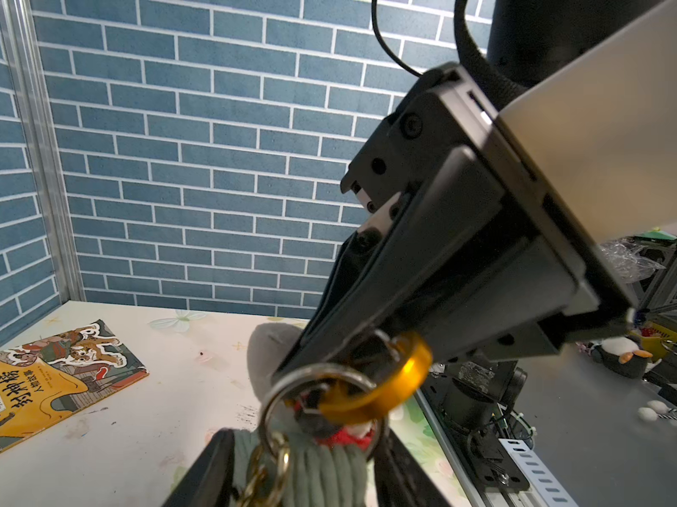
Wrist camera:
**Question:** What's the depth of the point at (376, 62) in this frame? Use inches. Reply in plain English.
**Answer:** The point at (376, 62) has a depth from the camera of 22.6 inches.

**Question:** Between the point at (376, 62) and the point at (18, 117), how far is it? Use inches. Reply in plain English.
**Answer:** The actual distance between the point at (18, 117) and the point at (376, 62) is close to 26.0 inches.

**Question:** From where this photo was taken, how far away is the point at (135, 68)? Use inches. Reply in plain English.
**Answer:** Measured from the camera, the point at (135, 68) is 19.6 inches away.

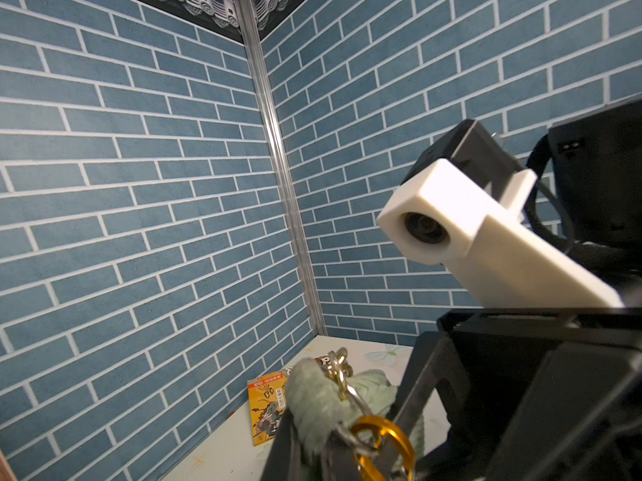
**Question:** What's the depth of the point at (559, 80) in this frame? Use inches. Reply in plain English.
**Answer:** The point at (559, 80) has a depth from the camera of 19.1 inches.

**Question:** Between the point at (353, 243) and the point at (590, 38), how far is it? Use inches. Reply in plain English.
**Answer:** The actual distance between the point at (590, 38) and the point at (353, 243) is close to 21.3 inches.

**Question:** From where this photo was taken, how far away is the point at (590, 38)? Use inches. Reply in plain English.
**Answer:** Measured from the camera, the point at (590, 38) is 18.1 inches away.

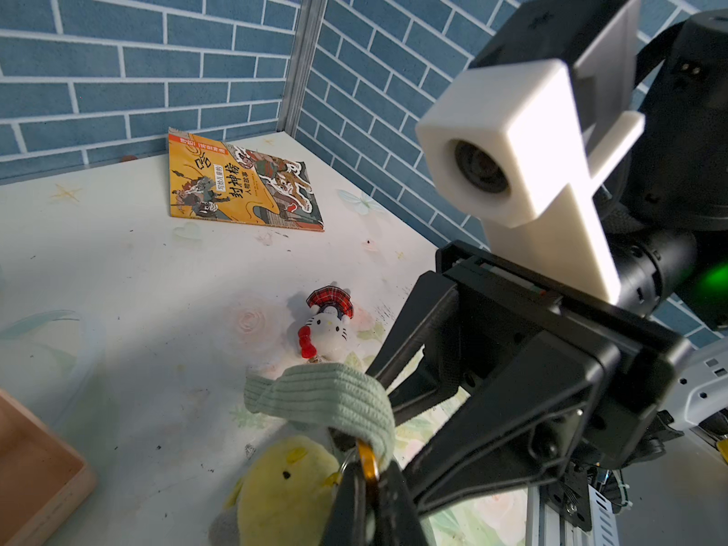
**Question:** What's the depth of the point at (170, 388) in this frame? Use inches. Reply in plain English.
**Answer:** The point at (170, 388) has a depth from the camera of 11.4 inches.

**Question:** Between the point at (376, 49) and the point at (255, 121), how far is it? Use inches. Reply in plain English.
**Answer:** The actual distance between the point at (255, 121) and the point at (376, 49) is close to 11.4 inches.

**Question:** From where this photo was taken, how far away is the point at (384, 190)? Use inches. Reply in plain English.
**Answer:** Measured from the camera, the point at (384, 190) is 28.8 inches away.

